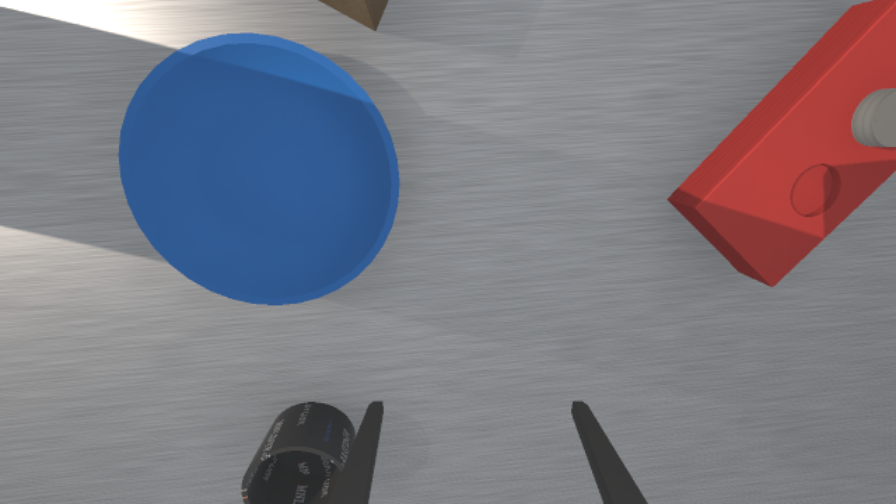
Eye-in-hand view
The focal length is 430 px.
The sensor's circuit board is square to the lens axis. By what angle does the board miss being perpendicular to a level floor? 72 degrees
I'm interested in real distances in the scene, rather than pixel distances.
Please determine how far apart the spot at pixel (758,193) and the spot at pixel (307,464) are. 225 millimeters
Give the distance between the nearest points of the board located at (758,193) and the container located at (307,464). 171 millimeters
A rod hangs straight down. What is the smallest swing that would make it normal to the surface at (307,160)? 0 degrees
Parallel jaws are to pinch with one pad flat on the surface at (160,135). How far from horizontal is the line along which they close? 48 degrees
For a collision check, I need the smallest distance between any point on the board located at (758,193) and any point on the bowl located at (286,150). 113 millimeters
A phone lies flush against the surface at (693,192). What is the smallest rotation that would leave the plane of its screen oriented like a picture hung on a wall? 0 degrees
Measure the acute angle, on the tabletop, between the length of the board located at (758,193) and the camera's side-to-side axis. 49 degrees
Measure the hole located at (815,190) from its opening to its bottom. 4 millimeters
